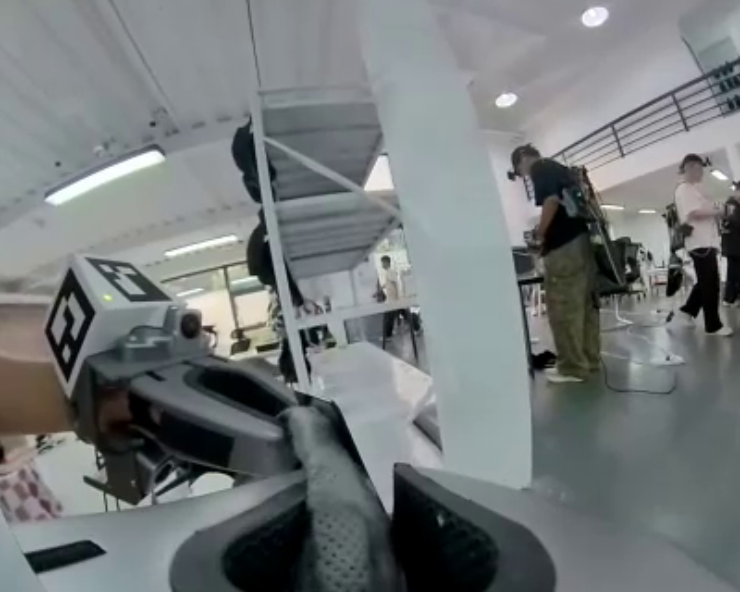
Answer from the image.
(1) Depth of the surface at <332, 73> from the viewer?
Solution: 74.1 inches
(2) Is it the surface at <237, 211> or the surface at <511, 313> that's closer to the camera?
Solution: The surface at <511, 313>
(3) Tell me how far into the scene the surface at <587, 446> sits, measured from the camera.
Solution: 35.5 inches
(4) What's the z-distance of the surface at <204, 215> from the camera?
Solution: 150.9 inches
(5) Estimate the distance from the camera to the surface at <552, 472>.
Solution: 32.5 inches
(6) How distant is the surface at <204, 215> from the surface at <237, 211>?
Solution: 20.6 inches
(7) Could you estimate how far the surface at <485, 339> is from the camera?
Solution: 30.6 inches
